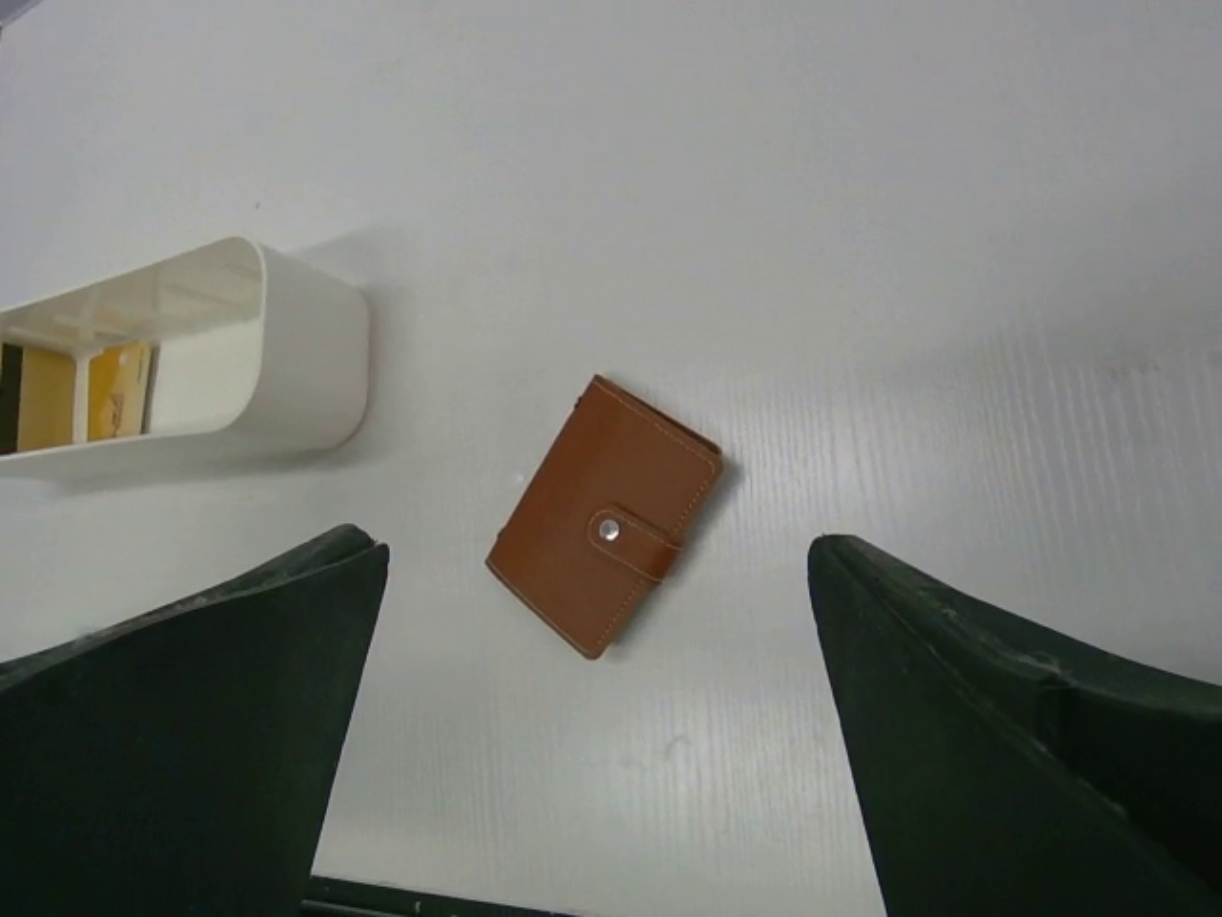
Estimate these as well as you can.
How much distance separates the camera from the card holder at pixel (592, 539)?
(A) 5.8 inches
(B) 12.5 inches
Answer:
B
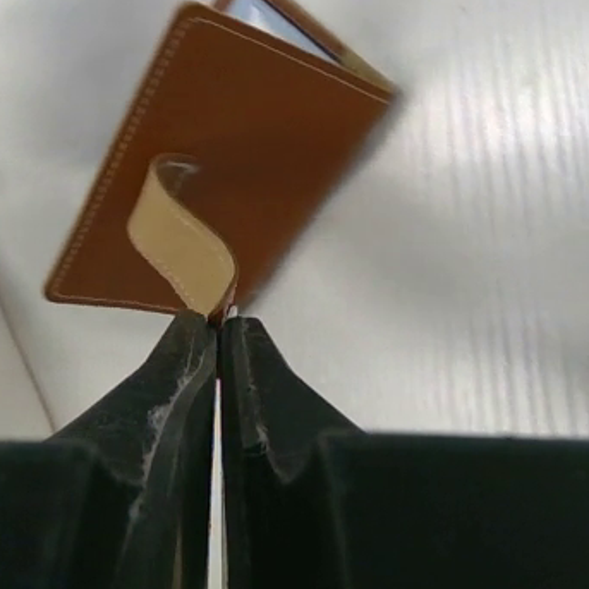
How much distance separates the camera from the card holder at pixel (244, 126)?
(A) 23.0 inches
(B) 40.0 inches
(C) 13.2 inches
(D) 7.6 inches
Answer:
D
